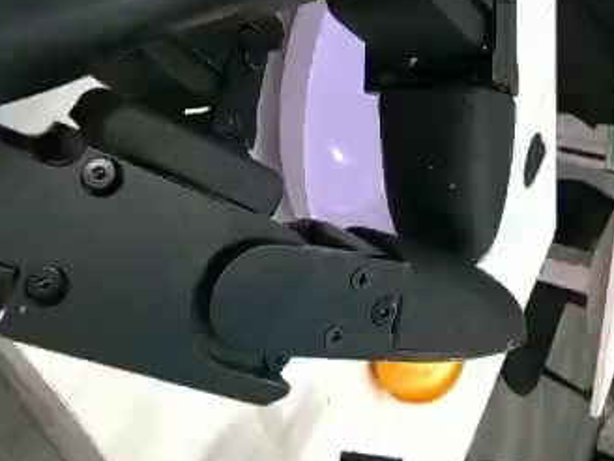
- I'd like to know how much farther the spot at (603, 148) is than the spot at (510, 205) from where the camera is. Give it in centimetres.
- about 29.1 centimetres
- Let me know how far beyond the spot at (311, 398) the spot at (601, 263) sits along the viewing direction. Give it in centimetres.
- about 78.2 centimetres
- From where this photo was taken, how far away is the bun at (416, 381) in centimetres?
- about 46.2 centimetres
